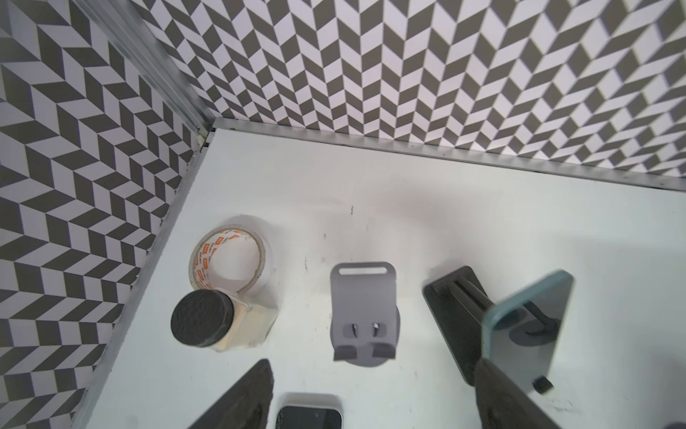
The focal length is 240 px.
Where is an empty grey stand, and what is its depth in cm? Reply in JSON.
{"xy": [363, 308], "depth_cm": 22.1}
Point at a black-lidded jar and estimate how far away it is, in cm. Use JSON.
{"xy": [207, 323], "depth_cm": 19.1}
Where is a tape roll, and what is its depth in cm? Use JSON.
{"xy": [229, 260], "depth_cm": 31.6}
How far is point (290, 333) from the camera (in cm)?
29.0
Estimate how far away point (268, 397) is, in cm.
8.7
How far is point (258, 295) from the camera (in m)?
0.303
